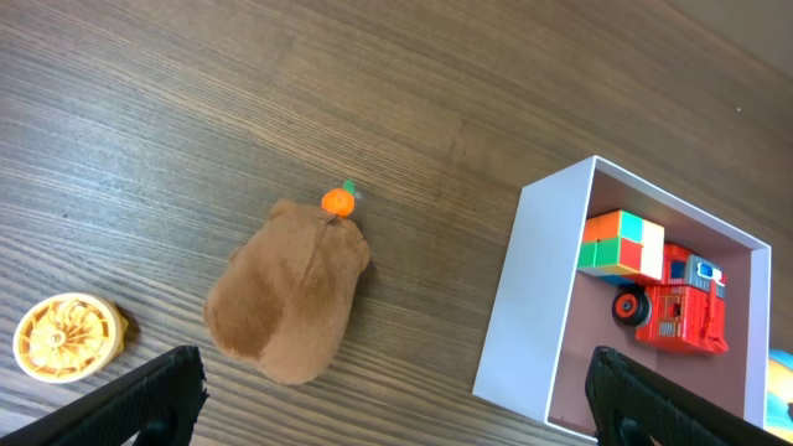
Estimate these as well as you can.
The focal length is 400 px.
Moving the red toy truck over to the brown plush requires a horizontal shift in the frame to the left.
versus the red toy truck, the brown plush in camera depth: closer
